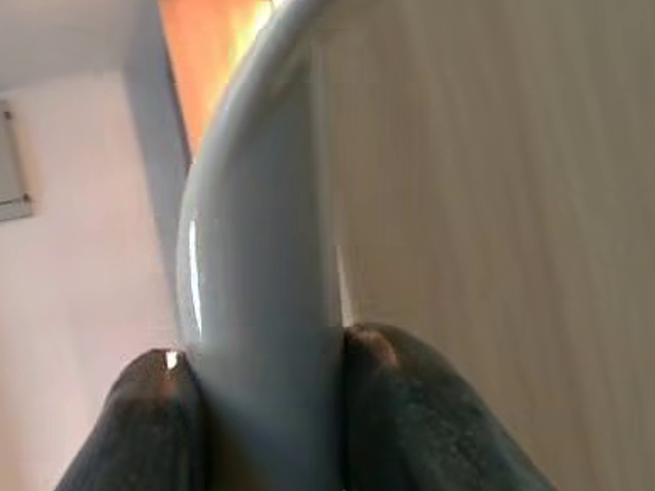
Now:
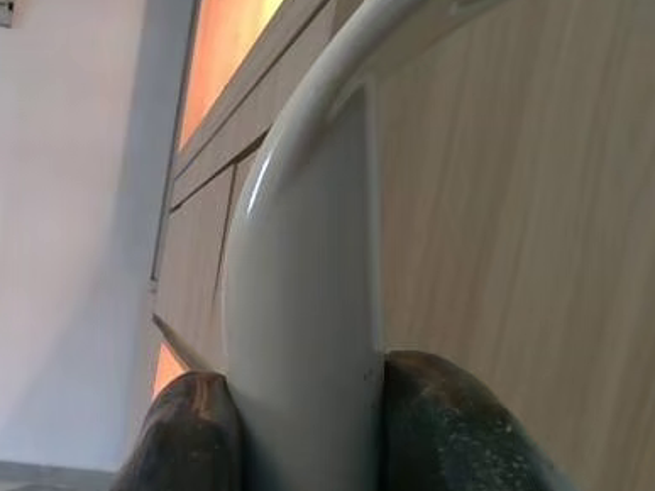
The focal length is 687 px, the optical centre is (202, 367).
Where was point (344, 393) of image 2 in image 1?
moved
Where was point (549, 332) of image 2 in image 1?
[633, 342]
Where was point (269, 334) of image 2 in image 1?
moved
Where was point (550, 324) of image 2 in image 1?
[631, 334]
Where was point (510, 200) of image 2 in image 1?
[537, 239]
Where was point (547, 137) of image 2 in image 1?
[548, 169]
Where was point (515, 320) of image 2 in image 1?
[593, 345]
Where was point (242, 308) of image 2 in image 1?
moved
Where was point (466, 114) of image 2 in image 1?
[461, 183]
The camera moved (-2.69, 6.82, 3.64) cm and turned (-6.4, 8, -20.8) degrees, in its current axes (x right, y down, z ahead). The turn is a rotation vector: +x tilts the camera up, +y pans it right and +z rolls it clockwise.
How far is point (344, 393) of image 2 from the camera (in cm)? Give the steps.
Same point in image 1: it moved, so can't triangulate
Depth ~ 8.3 cm
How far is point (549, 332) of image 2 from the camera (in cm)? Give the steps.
Same point in image 1: (633, 342)
Lens distortion: small
Corrected for the turn = (633, 342) rotated by (6.4, -8, 20.8) degrees = (506, 398)
Parallax in y = 398 - 332 = 66 px
Pixels from centre = 398 - 367 = 31 px
Depth = (focal length * move down - pixels from centre * move ahead) / parallax = (687 * 6.82 - 31 * 3.64) / 66 = (4685.34 - 112.84) / 66 = 4572.5 / 66 = 69.3 cm
